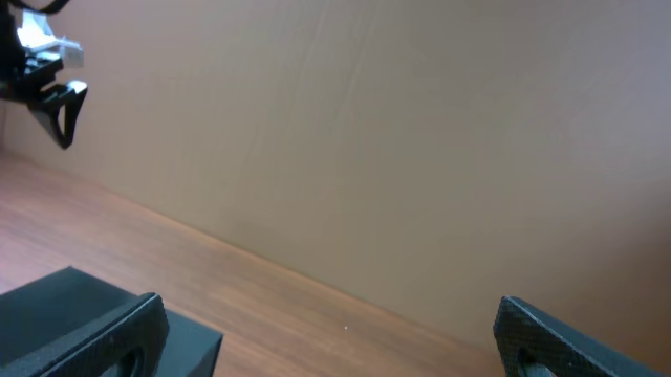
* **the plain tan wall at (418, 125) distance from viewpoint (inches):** 23.2
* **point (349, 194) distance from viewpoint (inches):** 25.4
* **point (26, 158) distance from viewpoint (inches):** 32.7
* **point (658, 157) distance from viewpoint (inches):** 20.1
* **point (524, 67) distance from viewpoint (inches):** 20.9
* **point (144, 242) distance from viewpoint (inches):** 25.1
